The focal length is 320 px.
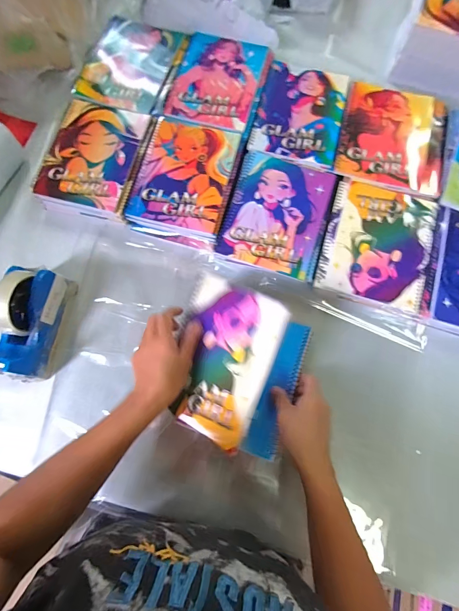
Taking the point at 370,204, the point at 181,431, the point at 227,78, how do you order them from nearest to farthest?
the point at 181,431 < the point at 370,204 < the point at 227,78

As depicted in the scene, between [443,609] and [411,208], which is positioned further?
[443,609]

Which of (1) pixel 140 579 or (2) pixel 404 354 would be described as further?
(2) pixel 404 354

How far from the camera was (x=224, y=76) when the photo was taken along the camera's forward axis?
0.58 m

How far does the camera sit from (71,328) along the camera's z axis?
0.51 metres

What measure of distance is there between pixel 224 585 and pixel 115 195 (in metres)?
0.52

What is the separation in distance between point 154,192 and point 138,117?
0.16 meters

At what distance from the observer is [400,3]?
66.9 centimetres

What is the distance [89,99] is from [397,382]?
71.7 centimetres

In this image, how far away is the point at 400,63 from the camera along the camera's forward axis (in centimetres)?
58.1

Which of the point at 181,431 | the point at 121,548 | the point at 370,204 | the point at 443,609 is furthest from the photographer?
the point at 443,609

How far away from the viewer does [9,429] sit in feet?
1.63

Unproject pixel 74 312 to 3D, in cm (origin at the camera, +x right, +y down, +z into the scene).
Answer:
(-24.9, 1.1, 51.1)

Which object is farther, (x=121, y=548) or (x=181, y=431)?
(x=181, y=431)

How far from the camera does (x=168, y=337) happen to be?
1.372 feet

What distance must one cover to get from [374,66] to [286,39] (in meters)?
0.19

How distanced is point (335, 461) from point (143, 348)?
32.6 cm

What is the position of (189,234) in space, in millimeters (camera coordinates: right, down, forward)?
(-64, -113, 510)

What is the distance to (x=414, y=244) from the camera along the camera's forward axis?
504 millimetres

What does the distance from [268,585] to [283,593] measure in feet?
0.04

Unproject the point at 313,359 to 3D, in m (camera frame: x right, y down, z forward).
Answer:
(0.136, 0.088, 0.512)

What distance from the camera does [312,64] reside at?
670 mm

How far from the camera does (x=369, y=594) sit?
0.30 metres
